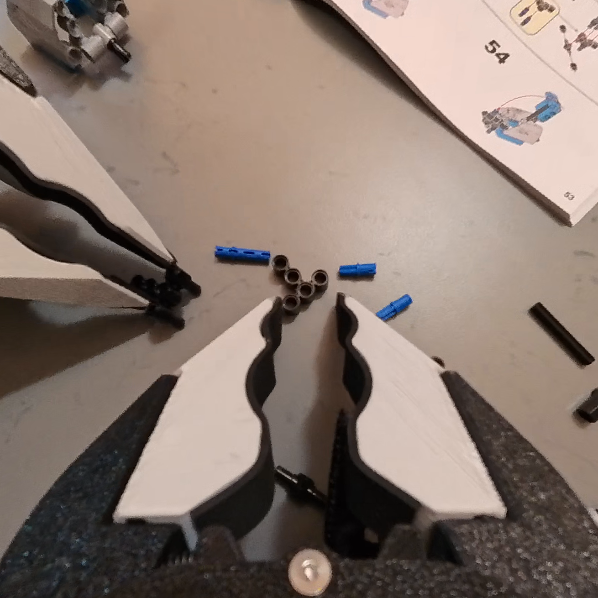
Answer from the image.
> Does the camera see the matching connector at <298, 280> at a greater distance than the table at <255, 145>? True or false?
False
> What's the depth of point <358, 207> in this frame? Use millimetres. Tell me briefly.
Point <358, 207> lies at roughly 172mm from the camera.
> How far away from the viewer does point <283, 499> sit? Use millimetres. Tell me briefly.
The estimated depth of point <283, 499> from the camera is 136mm.
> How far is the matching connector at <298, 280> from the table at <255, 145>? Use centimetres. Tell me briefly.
The straight-line distance between the matching connector at <298, 280> and the table at <255, 145> is 7.2cm.
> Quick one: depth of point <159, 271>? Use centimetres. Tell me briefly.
The z-distance from the camera to point <159, 271> is 16.8cm.
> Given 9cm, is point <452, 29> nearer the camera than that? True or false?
False
